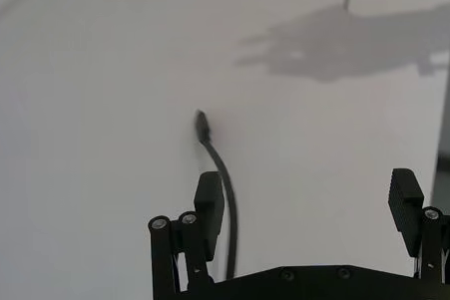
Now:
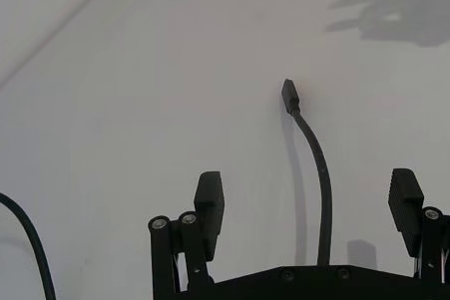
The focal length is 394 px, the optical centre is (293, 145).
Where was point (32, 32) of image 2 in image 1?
out of view
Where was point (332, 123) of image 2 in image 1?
[240, 151]
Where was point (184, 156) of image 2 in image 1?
[93, 187]
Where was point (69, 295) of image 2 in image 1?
out of view
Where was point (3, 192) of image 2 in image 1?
out of view
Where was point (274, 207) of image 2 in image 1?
hidden
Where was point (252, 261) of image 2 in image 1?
hidden
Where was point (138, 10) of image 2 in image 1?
[41, 38]
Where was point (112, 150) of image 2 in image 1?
[12, 183]
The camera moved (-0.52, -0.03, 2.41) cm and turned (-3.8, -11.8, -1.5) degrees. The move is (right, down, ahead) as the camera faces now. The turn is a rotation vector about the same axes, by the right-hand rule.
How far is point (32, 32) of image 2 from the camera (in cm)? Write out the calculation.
Match in image 1: out of view, so can't triangulate
Estimated depth ≈ 47.3 cm
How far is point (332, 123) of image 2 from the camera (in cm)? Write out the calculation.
Match in image 1: (240, 151)
Lens distortion: small
With the camera's turn undone = (240, 151) rotated by (3.8, 11.8, 1.5) degrees = (322, 124)
Shift in x = 322 - 332 = -10 px
Pixels from centre = 322 - 293 = 29 px
Depth = (focal length · move right - pixels from centre · move ahead) / shift = (394 · (-0.52) - 29 · 2.41) / (-10) = (-204.88 - 69.89) / (-10) = -274.77 / (-10) = 27.5 cm
